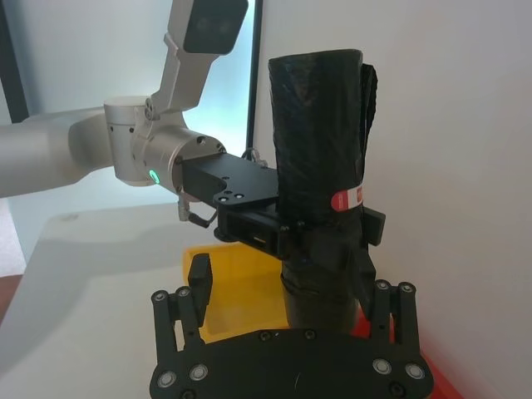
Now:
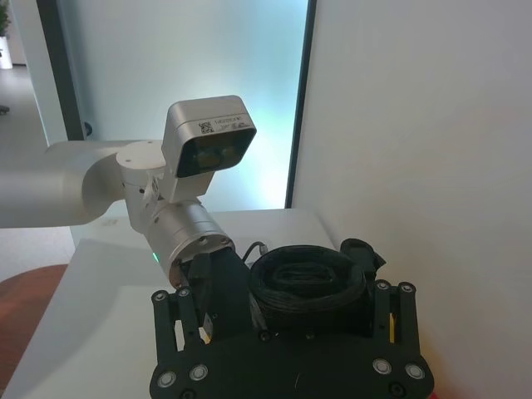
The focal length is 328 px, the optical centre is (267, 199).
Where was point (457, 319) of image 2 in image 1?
[405, 255]
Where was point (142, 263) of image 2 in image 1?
[110, 250]
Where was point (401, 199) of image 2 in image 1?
hidden
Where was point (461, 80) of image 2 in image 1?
[392, 56]
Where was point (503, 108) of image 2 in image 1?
[424, 74]
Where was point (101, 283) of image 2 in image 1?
[70, 271]
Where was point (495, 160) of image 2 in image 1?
[422, 116]
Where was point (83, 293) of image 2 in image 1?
[51, 282]
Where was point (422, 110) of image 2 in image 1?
hidden
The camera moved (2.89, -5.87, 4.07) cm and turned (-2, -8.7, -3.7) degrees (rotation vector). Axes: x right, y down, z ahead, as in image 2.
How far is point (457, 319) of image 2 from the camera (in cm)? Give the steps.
Same point in image 1: (405, 255)
Lens distortion: small
Corrected for the turn = (405, 255) rotated by (2, 8.7, 3.7) degrees = (463, 258)
Shift in y = 258 - 319 = -61 px
Pixels from centre = 258 - 199 = 59 px
Depth = (focal length * move down - pixels from centre * move ahead) / shift = (328 * (-5.87) - 59 * 4.07) / (-61) = (-1925.36 - 240.13) / (-61) = -2165.49 / (-61) = 35.5 cm
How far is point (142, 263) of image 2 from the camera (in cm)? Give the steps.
Same point in image 1: (110, 250)
Lens distortion: small
Corrected for the turn = (110, 250) rotated by (2, 8.7, 3.7) degrees = (166, 228)
Shift in y = 228 - 263 = -35 px
Pixels from centre = 228 - 199 = 29 px
Depth = (focal length * move down - pixels from centre * move ahead) / shift = (328 * (-5.87) - 29 * 4.07) / (-35) = (-1925.36 - 118.03) / (-35) = -2043.39 / (-35) = 58.4 cm
